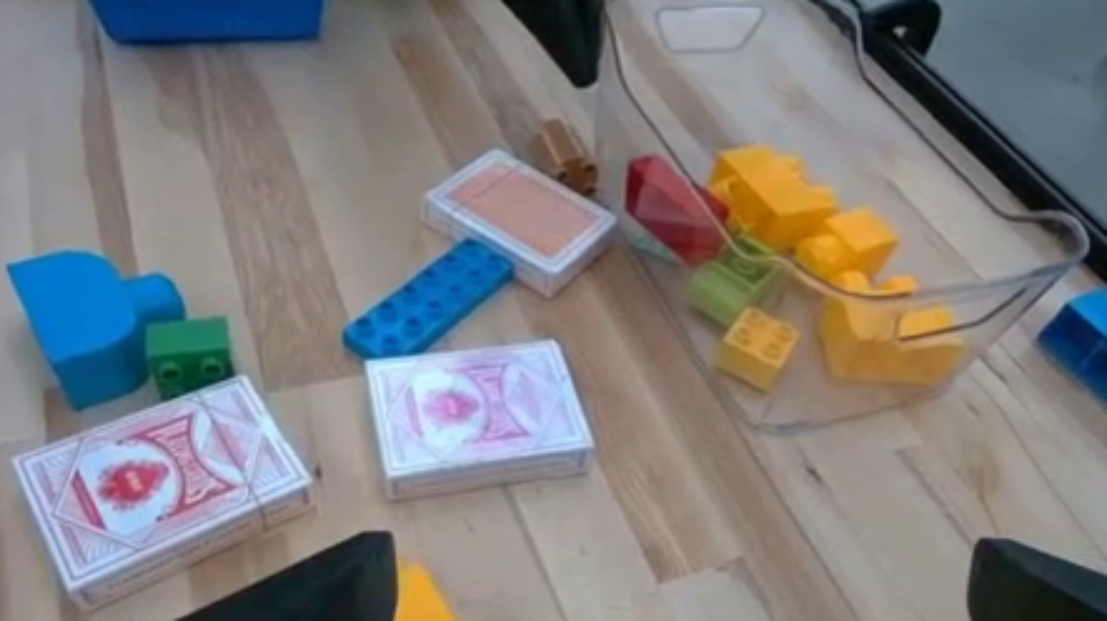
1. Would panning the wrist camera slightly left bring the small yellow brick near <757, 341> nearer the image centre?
no
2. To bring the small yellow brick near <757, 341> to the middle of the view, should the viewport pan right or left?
right
